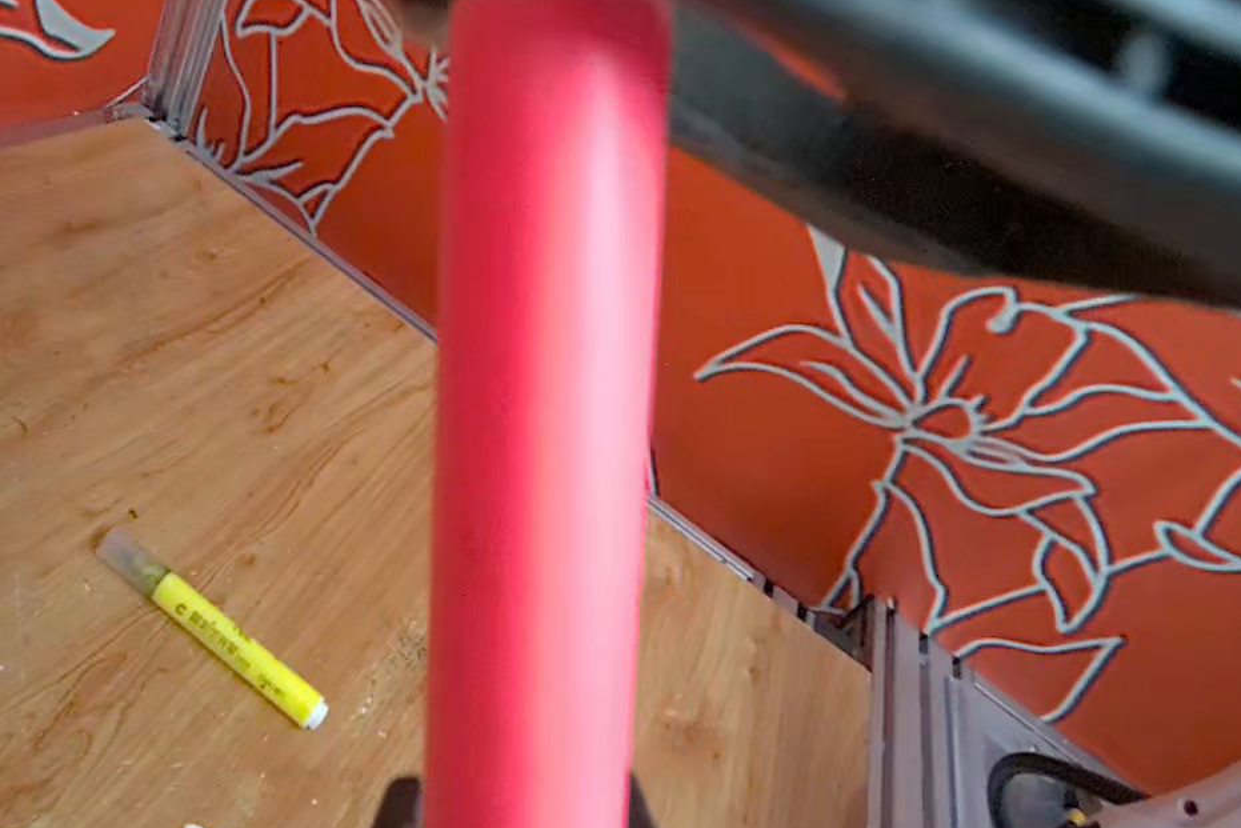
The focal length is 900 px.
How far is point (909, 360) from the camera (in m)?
0.655
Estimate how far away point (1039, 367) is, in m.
0.623
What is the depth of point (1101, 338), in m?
0.603
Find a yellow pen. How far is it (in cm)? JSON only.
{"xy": [117, 548], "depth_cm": 43.9}
